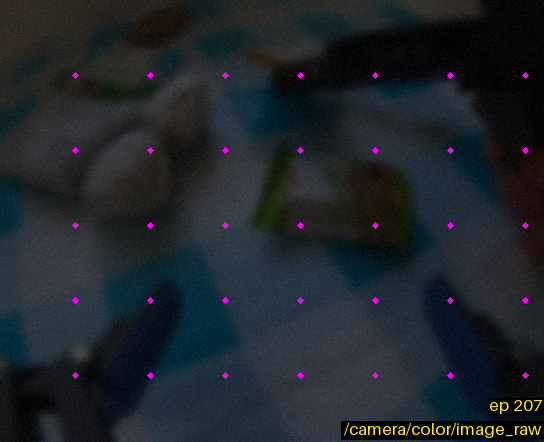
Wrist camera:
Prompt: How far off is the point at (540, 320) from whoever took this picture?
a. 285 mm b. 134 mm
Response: b

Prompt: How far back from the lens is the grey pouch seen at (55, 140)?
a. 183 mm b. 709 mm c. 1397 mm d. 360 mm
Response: a

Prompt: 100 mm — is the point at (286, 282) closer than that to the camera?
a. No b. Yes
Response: a

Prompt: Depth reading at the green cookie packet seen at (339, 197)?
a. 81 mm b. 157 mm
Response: b

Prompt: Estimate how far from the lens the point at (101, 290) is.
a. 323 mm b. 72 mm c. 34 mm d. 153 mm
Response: d

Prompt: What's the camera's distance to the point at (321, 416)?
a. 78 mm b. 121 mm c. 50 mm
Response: b

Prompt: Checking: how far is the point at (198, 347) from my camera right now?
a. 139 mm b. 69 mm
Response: a

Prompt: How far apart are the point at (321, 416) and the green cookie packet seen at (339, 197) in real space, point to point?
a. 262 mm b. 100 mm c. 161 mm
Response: b

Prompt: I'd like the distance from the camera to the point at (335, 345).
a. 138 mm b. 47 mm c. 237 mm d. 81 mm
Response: a

